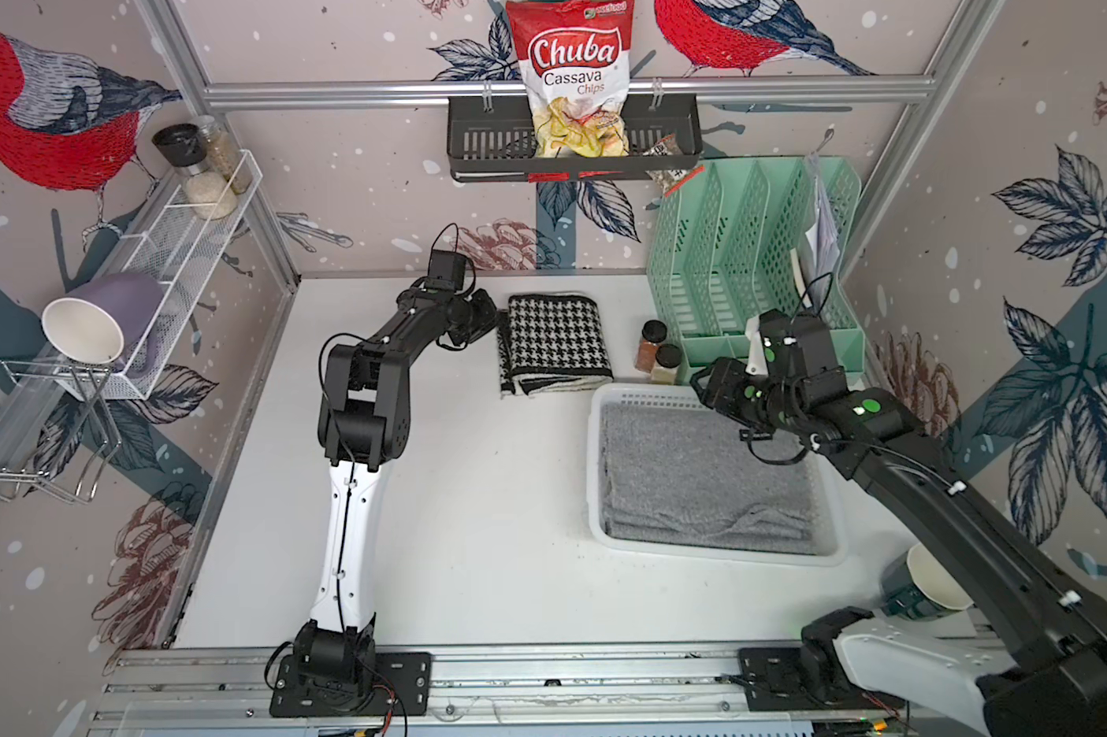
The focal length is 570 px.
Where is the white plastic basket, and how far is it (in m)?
(598, 515), 0.805 m
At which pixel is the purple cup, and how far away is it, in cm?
(98, 322), 61.9 cm
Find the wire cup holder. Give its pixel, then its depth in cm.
(46, 426), 68.0 cm
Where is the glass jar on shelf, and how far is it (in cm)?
(221, 149), 86.2 cm
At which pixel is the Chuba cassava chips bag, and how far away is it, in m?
(577, 102), 0.866 m
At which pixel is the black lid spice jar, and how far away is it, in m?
(210, 195), 0.845 m
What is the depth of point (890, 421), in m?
0.53
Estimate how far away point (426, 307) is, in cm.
82.4
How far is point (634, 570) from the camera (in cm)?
84.5
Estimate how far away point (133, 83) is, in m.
0.82
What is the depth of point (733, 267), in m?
1.17
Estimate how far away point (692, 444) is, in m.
0.89
